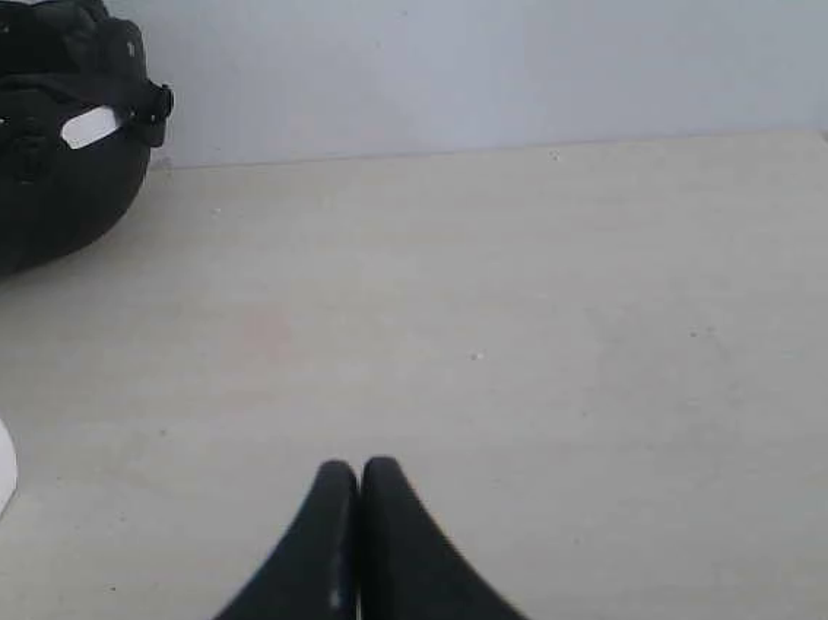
What lateral and vertical jog brings the TCP onto the line toward the spot @ x=12, y=174? I need it in mm.
=> 198 to the left, then 3 up
i need the depth for the spot @ x=12, y=174
I need it in mm. Just the number.
=> 423
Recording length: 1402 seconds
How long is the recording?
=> 1402 seconds
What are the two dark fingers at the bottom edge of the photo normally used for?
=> They are normally used to grasp and hold things.
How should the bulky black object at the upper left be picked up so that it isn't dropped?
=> Slowly, with a firm, secure hold
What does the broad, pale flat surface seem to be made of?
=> It looks like wood or a wood-like board, though the photo doesn't make it certain.
